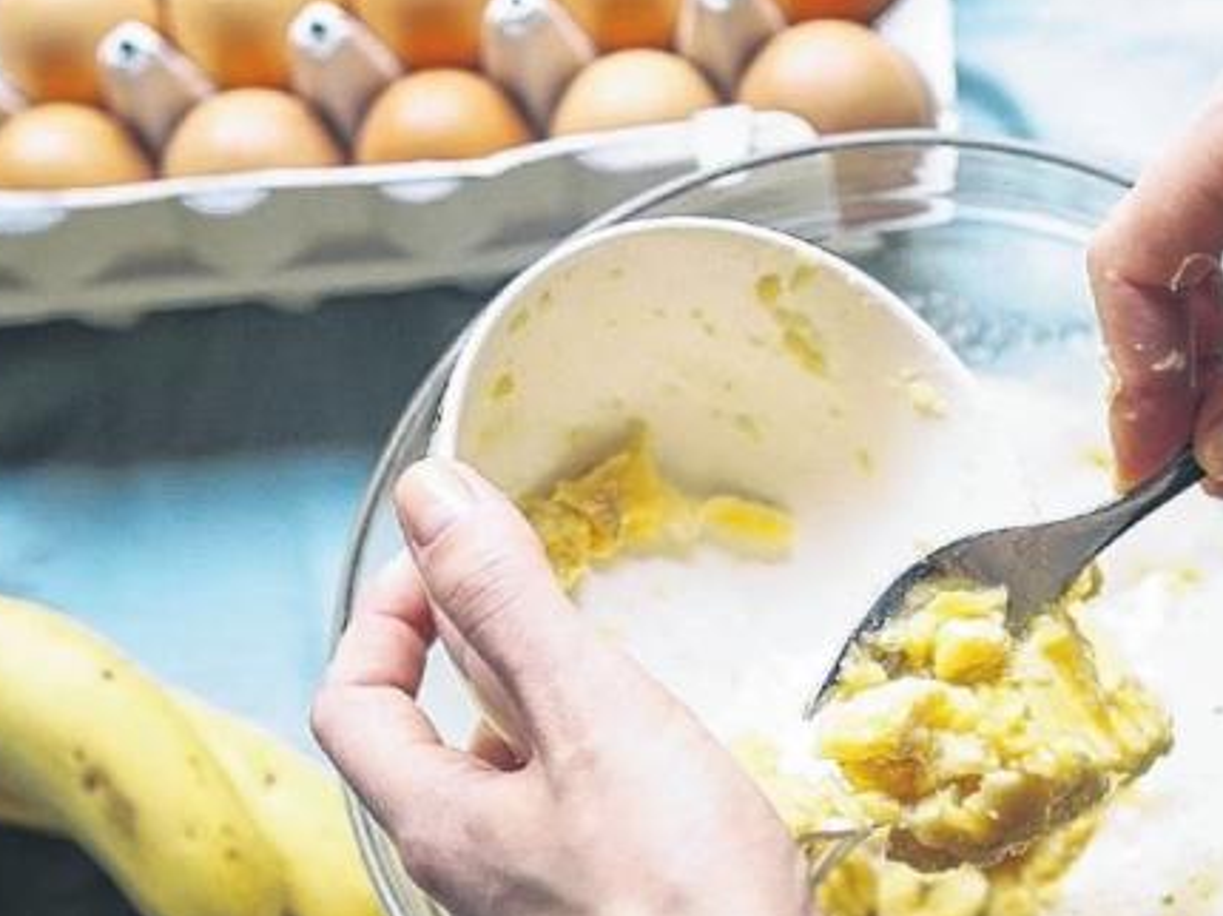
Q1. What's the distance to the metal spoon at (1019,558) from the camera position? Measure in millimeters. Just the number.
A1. 710

